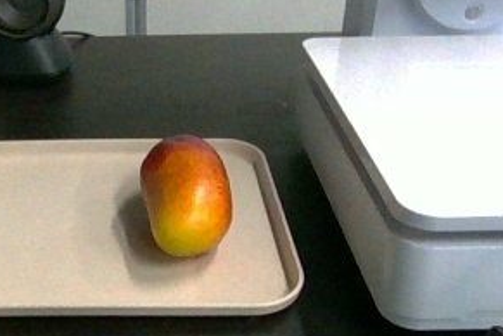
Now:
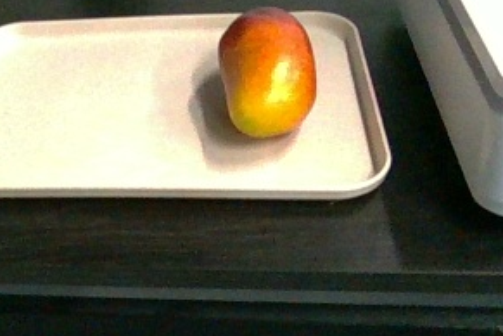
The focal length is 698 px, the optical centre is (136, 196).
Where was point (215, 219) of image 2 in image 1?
out of view
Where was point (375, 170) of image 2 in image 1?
[290, 287]
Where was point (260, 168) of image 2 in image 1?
[183, 286]
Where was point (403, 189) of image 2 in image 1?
[315, 305]
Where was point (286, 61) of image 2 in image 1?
[204, 185]
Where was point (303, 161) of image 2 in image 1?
[223, 279]
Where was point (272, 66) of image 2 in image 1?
[192, 189]
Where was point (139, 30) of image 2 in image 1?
[61, 152]
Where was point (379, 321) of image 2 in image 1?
out of view
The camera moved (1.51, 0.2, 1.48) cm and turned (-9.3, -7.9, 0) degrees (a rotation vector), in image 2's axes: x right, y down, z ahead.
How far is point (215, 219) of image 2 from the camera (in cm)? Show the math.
In image 1: out of view, so can't triangulate
Depth ≈ 39.9 cm
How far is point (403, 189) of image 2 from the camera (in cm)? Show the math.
In image 1: (315, 305)
Lens distortion: small
Corrected for the turn = (315, 305) rotated by (9.3, 7.9, 0) degrees = (419, 193)
Disparity in x = 419 - 403 = 16 px
Pixels from centre = 419 - 136 = 283 px
Depth = (focal length * move right - pixels from centre * move ahead) / disparity = (698 * 1.51 - 283 * 1.48) / 16 = (1053.98 - 418.84) / 16 = 635.14 / 16 = 39.7 cm
